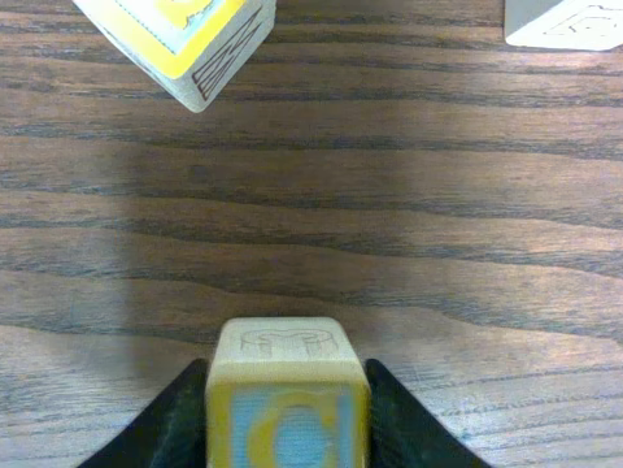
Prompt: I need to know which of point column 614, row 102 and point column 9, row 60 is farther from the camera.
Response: Point column 614, row 102 lies farther out.

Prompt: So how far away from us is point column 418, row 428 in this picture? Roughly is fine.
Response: 6 centimetres from the camera.

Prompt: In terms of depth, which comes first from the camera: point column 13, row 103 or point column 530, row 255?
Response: Looks like point column 13, row 103.

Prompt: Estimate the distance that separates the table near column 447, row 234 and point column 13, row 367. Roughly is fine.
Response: approx 12 centimetres

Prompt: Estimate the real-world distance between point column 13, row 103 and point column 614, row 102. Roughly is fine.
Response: ~15 centimetres

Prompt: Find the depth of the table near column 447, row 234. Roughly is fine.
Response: 11 centimetres.

